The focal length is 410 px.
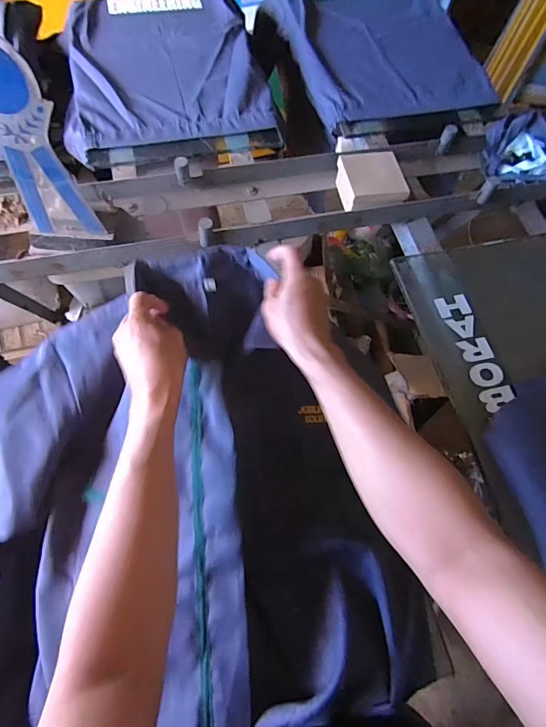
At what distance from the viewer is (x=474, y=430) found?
64.5 cm

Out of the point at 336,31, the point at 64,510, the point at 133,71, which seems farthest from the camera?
the point at 336,31

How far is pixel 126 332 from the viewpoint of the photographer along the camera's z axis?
1.380ft

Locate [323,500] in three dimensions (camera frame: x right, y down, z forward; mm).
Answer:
(63, 172, 526)

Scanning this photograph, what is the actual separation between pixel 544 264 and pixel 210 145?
70.5 cm

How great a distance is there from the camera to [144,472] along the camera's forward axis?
0.37 meters

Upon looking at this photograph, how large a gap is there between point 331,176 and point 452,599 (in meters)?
0.75

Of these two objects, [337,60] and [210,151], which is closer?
[210,151]

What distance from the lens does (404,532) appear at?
0.36 m

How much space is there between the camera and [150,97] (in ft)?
2.97

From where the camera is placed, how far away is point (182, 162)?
74.4 cm

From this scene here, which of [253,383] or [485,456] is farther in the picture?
[485,456]

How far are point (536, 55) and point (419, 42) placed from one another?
4.321 ft

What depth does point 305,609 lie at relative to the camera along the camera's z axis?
500 millimetres

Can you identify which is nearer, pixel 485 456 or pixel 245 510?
pixel 245 510

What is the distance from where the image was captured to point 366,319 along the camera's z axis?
59.88 inches

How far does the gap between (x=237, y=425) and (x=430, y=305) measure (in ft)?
1.40

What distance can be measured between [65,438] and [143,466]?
18.5 cm

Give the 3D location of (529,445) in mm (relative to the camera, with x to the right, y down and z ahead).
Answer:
(358, 115, 587)

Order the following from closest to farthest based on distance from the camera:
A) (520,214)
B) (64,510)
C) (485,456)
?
(64,510) → (485,456) → (520,214)

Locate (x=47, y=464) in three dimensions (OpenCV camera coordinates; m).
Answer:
(-0.273, 0.122, 0.492)

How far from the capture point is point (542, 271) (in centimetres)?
77.1

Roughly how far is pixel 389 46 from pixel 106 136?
768mm
